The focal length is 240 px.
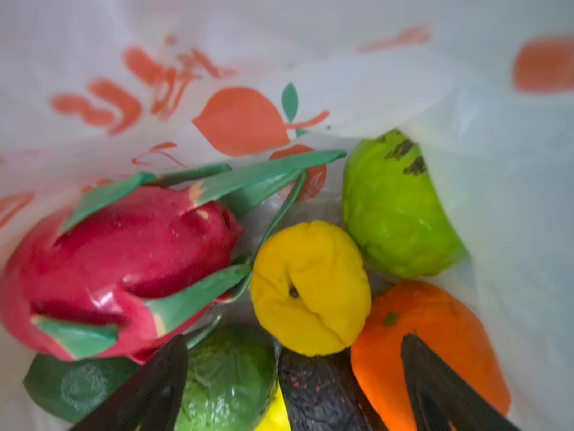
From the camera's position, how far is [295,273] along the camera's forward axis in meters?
0.12

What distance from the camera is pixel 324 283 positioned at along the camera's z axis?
120 millimetres

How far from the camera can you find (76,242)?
112 mm

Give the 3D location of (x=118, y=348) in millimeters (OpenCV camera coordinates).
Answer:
(-78, 58, 117)

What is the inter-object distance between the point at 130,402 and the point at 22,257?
94mm

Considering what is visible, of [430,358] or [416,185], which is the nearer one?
[430,358]

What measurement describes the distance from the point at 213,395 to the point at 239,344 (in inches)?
1.01

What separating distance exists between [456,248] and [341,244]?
0.05 meters

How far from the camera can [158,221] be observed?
125 millimetres

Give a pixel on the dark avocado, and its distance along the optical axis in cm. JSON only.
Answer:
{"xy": [322, 388], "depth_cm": 13.3}

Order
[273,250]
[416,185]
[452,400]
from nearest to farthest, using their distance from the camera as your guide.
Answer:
1. [452,400]
2. [416,185]
3. [273,250]

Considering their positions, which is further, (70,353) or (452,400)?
(70,353)

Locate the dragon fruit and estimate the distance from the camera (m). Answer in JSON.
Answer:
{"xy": [114, 268], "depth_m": 0.112}

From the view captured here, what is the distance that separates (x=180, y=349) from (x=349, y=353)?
9.0cm

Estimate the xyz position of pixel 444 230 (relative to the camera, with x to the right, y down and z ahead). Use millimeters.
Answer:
(69, 6, 103)

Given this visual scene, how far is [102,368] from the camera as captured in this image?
0.513 feet

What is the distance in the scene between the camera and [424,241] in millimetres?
107

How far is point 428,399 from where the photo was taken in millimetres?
79

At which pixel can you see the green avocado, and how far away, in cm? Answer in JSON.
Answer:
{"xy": [225, 376], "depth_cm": 13.9}

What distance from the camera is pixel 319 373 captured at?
0.446ft
